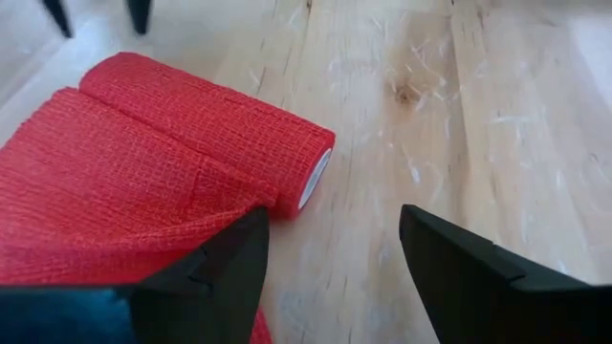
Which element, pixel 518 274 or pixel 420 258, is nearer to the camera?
pixel 518 274

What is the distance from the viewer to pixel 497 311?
60 millimetres

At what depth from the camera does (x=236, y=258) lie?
7.1 cm

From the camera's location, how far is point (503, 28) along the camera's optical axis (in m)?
0.200

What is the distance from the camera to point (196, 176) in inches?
4.33

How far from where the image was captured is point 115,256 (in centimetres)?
9.8

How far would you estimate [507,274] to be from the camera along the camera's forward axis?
0.061 m

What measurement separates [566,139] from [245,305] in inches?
6.71

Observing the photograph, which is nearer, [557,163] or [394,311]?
[394,311]

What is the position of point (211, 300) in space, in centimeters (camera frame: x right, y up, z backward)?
(-1.8, -2.4, -5.8)

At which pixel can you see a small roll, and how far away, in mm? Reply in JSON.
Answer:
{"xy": [229, 120], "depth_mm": 116}

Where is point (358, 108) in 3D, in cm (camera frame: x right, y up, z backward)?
(2.7, 3.1, -15.5)

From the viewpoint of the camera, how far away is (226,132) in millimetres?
113

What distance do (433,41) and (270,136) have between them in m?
0.135

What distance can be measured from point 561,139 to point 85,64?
0.246 m

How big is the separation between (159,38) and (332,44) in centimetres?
9.9

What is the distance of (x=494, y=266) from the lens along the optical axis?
0.212ft

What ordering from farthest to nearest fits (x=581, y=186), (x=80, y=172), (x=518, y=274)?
1. (x=581, y=186)
2. (x=80, y=172)
3. (x=518, y=274)
